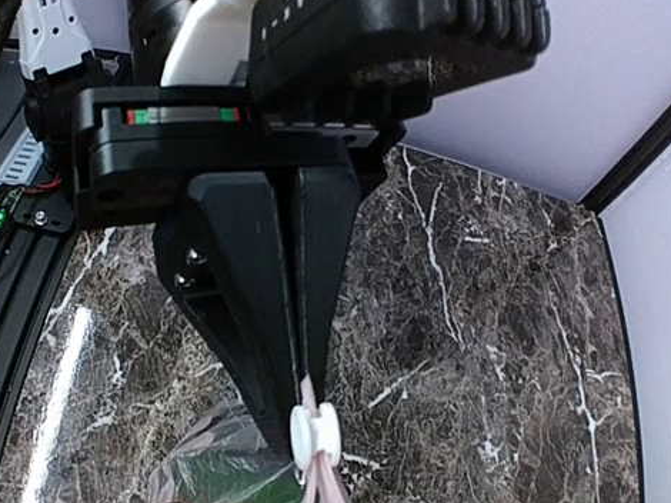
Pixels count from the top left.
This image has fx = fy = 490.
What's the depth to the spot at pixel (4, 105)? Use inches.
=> 20.2 inches
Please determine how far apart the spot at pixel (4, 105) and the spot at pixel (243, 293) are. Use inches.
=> 23.6 inches
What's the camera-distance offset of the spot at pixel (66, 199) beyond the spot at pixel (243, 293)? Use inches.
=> 13.5 inches
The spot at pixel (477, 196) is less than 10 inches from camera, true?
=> no
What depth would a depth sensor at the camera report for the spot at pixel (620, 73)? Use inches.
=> 23.0 inches
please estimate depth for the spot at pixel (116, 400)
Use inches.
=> 15.1 inches
